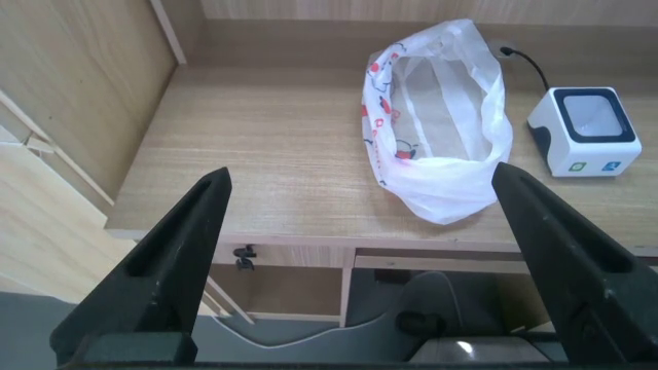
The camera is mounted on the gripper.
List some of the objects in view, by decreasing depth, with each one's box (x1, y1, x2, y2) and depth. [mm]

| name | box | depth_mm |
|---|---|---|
| white plastic bag | [362, 20, 512, 224] | 511 |
| white barcode scanner | [527, 87, 642, 177] | 435 |

